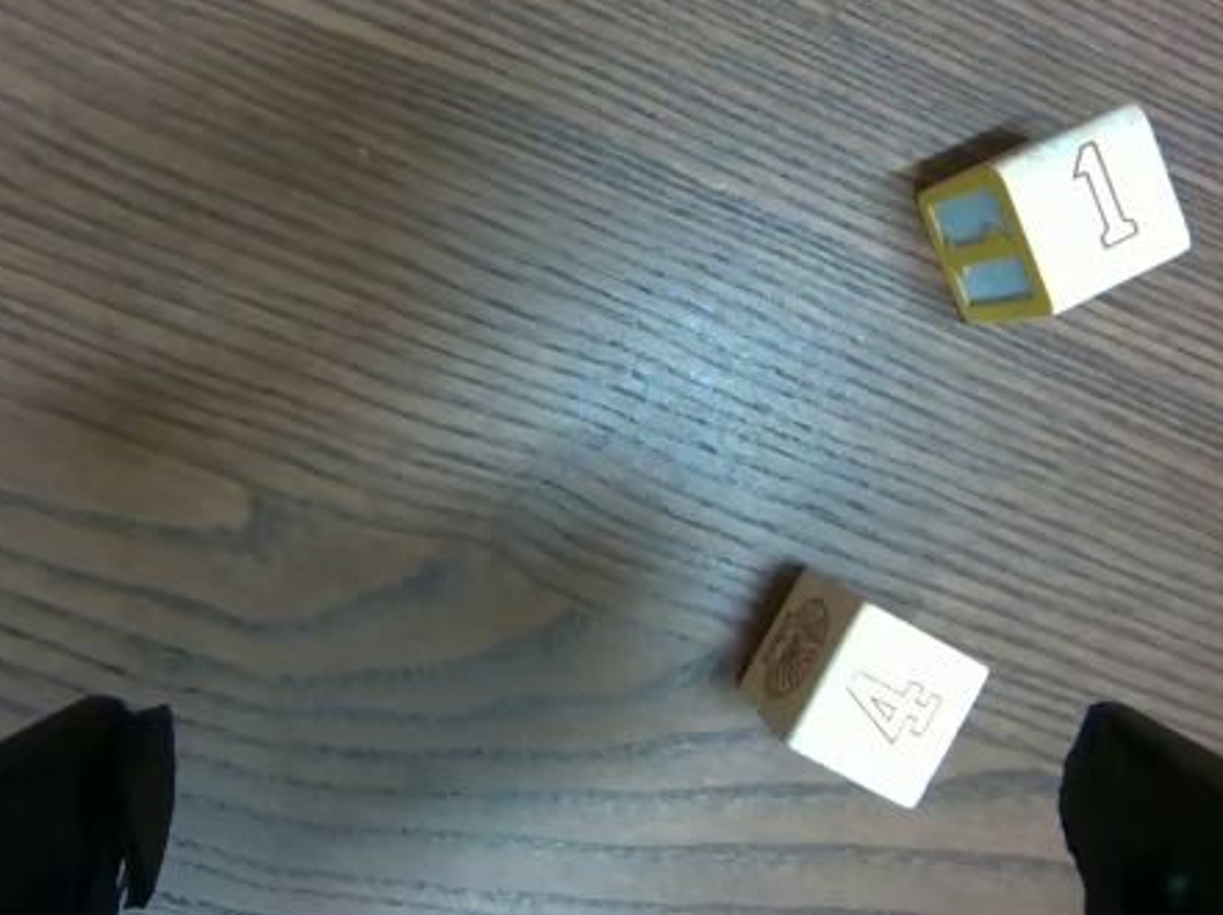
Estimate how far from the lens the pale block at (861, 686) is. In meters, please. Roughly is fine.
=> 0.16 meters.
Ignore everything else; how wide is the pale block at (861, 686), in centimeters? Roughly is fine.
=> 4 centimeters.
